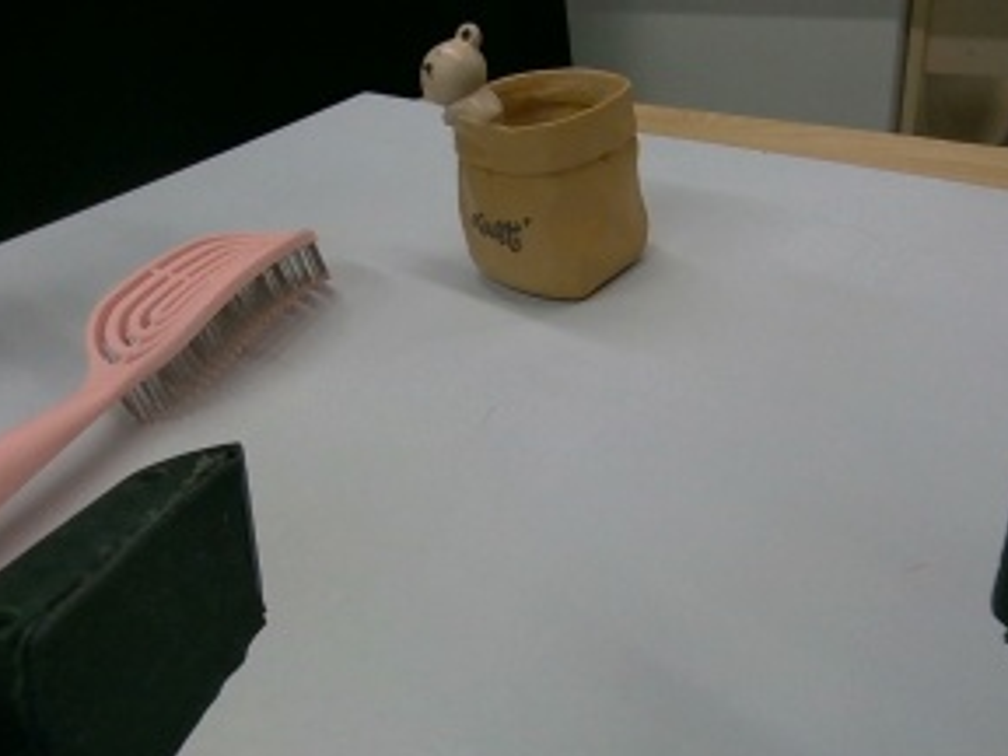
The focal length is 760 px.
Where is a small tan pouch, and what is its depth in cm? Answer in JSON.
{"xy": [551, 176], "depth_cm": 29.3}
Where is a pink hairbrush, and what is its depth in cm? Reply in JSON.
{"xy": [96, 393], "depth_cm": 29.3}
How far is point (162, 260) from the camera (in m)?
0.35
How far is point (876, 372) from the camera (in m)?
0.26
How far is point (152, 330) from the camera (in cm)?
30.9
